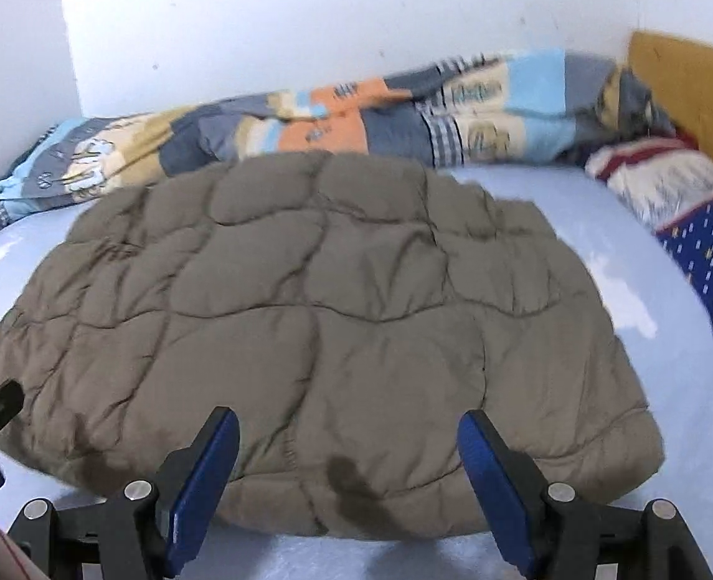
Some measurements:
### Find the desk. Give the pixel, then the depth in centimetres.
I'd need a view that shows the desk, and this one doesn't.

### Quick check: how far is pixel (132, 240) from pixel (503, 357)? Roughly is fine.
Looks like 31 cm.

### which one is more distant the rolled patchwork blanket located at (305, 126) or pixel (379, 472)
Looks like the rolled patchwork blanket located at (305, 126).

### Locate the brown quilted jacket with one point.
(317, 337)

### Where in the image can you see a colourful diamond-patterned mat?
I can't tell, because I don't see any colourful diamond-patterned mat.

